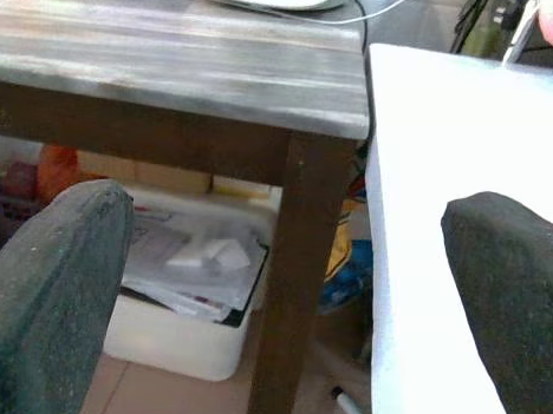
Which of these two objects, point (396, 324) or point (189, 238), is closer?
point (396, 324)

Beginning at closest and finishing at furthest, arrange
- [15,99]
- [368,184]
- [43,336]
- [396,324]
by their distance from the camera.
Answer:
[43,336] < [396,324] < [368,184] < [15,99]

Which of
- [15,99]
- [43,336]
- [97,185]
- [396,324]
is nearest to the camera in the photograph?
[43,336]

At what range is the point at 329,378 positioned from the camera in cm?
101.8

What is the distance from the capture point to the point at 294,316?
1.868 ft

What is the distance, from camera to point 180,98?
412mm

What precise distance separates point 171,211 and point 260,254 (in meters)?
0.21

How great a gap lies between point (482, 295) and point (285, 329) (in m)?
0.51

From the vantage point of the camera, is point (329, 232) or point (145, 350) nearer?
point (329, 232)

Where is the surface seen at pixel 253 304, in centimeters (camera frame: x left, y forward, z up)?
(4.3, 91.0, -18.2)

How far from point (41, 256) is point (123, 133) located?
42.4 centimetres

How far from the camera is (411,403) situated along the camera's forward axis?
177mm

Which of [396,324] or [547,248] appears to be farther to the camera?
[396,324]

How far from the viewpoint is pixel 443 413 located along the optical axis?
17.3 cm

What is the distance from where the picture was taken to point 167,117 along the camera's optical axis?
441 millimetres

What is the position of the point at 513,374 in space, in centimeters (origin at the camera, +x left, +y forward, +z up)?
(-3.8, 8.2, -2.7)

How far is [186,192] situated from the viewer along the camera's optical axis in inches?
40.40

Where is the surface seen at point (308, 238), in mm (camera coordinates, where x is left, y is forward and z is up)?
(-34, 504, -32)

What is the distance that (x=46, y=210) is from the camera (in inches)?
3.16

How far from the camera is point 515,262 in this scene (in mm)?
80

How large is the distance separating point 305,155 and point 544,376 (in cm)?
38.0

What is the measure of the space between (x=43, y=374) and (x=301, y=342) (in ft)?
1.80

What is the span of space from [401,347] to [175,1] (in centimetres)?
69.3
